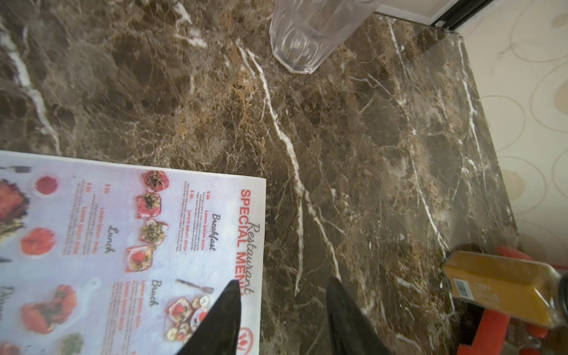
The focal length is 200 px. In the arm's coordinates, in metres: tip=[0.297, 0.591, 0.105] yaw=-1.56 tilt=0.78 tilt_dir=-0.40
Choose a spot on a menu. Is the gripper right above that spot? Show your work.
Menu: pixel (127, 244)
Going straight down, the gripper lands at: (248, 262)
Error right in the image ≈ -0.089 m
Error up in the image ≈ 0.015 m
Image right, in the arm's axes = (cos(yaw), sin(yaw)) = (cos(-1.56), sin(-1.56)) = (0.011, -1.000)
Image up, in the arm's axes = (-sin(yaw), cos(yaw)) = (1.000, 0.011)
Move = error right × image right + error up × image up = -0.089 × (0.011, -1.000) + 0.015 × (1.000, 0.011) = (0.014, 0.089) m
Goal = tip + move = (0.297, 0.591) + (0.014, 0.089) = (0.311, 0.680) m
Length of the move = √(0.014² + 0.089²) = 0.090 m
Lined up (within 0.02 m)? 0.090 ≥ 0.02, so no
